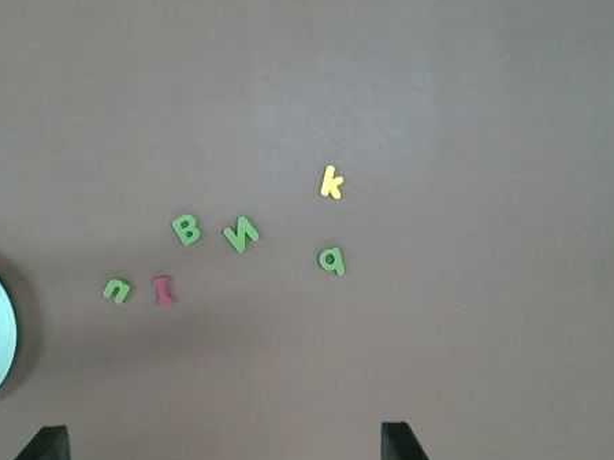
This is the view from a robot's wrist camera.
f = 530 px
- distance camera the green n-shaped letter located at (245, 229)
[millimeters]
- Close to 586 millimeters.
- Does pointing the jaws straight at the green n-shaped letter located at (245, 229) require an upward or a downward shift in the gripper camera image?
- Shift up.
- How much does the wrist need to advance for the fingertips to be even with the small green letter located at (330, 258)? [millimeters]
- Something like 430 millimeters.
